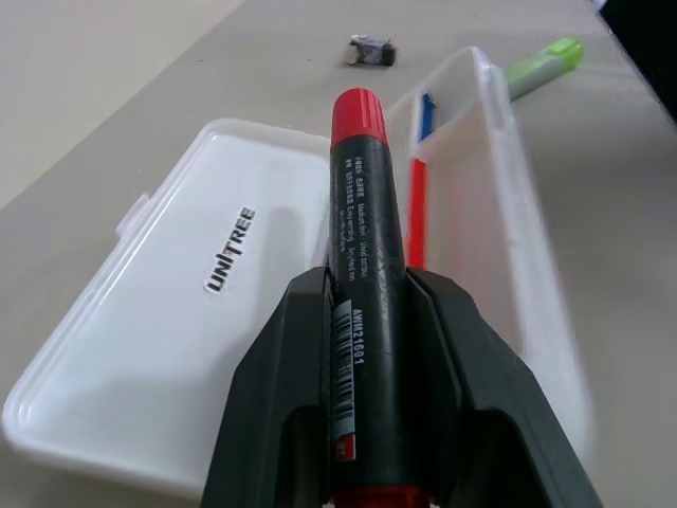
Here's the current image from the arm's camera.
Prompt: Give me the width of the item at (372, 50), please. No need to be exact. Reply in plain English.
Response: I'd estimate 2 cm.

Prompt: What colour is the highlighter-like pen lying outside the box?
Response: It is light green.

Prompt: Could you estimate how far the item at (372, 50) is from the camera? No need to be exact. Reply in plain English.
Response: It's 34 cm away.

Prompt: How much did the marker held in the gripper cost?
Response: I can't tell the marker's price from the photo.

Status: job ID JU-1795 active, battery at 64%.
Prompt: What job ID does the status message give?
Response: JU-1795

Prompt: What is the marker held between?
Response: The gripper's two black fingers

